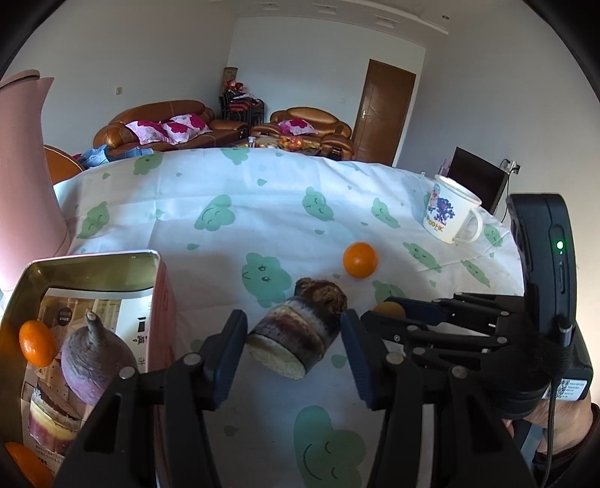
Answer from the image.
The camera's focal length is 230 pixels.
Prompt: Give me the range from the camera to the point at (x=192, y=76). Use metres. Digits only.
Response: 2.47

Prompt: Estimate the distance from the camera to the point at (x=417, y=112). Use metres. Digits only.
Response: 2.92

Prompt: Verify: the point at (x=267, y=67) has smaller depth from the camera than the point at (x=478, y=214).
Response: Nope.

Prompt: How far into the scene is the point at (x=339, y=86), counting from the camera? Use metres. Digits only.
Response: 3.16

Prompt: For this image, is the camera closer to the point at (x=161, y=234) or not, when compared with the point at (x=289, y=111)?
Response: Yep.

